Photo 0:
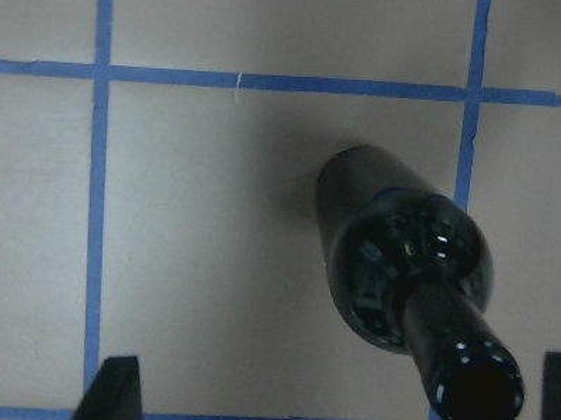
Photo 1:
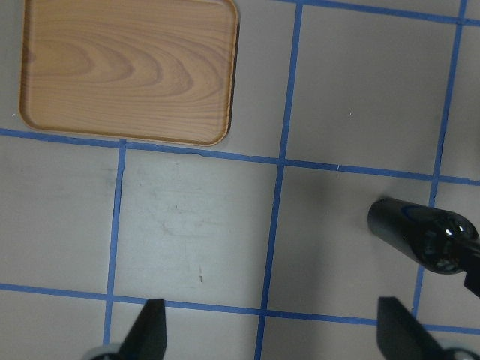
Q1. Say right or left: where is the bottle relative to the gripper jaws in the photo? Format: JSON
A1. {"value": "right"}

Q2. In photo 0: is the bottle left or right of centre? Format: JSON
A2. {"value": "right"}

